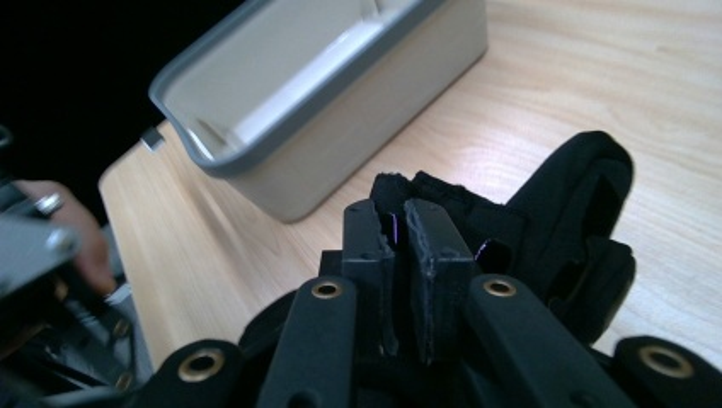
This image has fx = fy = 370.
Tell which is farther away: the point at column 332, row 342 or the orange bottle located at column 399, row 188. Not in the image.
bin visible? Yes.
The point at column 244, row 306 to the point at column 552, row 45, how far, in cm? 31.9 cm.
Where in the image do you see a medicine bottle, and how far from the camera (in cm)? Not found.
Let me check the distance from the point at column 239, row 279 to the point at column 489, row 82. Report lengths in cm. 25.7 cm.
